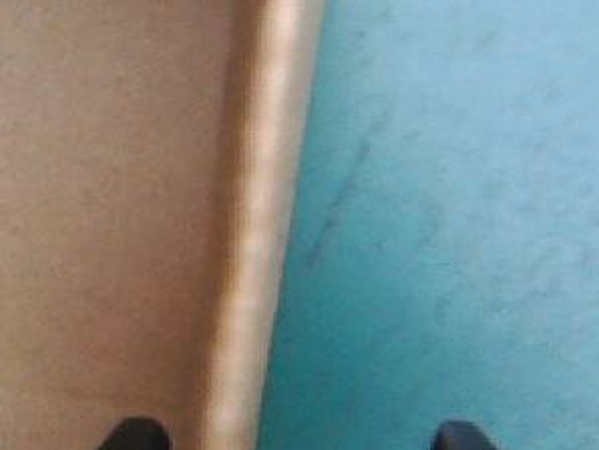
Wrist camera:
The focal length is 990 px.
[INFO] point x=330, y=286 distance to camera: 180 mm
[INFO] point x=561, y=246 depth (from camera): 179 mm
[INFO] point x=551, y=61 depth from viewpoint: 177 mm
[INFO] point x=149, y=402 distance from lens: 179 mm
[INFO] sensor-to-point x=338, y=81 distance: 178 mm
